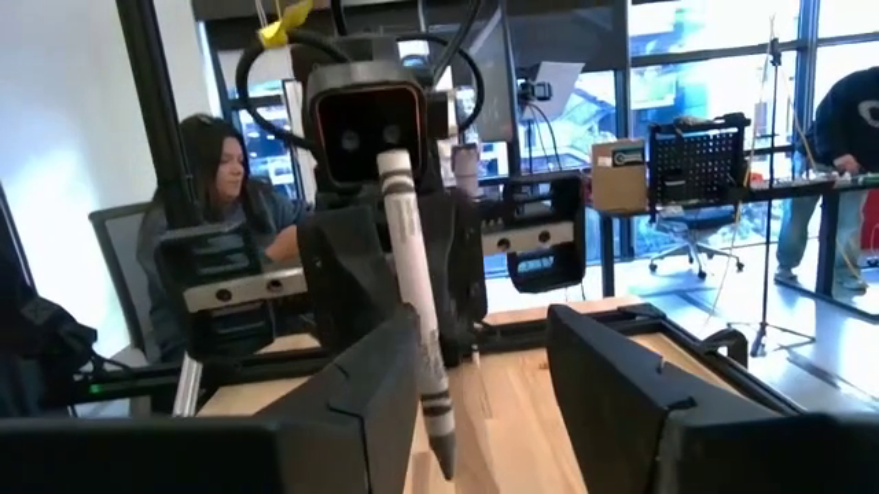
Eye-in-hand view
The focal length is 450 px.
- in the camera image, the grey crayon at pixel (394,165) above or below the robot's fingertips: above
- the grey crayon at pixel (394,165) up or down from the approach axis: up
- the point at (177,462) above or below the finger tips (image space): below
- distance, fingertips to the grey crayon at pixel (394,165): 48 millimeters
